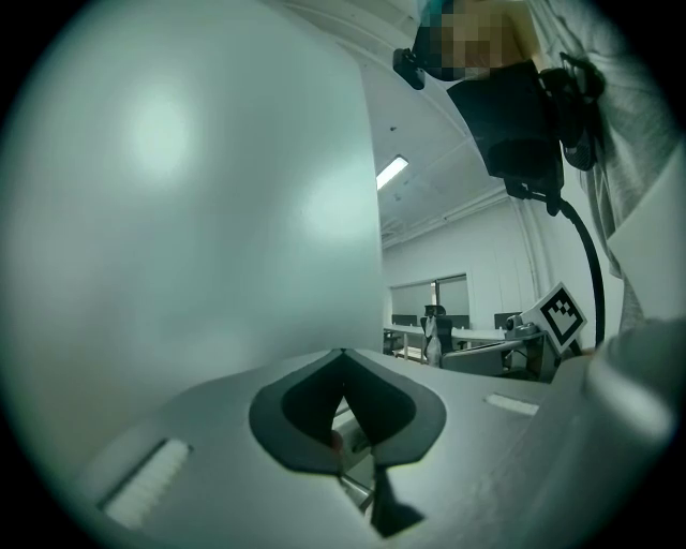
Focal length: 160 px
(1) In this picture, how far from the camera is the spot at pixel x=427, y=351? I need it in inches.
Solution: Approximately 74.6 inches.
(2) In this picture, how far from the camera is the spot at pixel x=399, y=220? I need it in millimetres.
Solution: 3398 millimetres.
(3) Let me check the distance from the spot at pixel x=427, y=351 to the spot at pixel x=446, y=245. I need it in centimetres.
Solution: I'd say 213.5 centimetres.
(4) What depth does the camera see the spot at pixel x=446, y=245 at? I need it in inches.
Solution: Maybe 114.5 inches.
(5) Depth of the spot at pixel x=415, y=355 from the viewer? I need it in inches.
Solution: Estimated at 113.8 inches.
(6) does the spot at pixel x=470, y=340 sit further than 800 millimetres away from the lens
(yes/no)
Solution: Yes.
